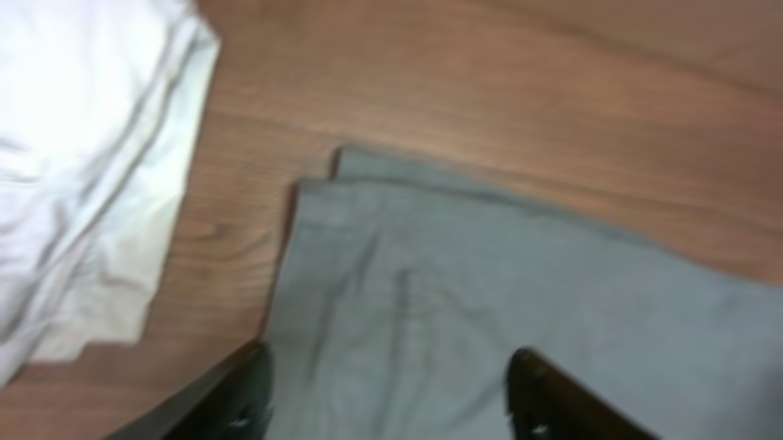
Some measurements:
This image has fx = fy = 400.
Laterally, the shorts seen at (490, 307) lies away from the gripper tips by 8.3 cm right.
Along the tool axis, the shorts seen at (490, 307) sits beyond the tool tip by 20.4 cm.
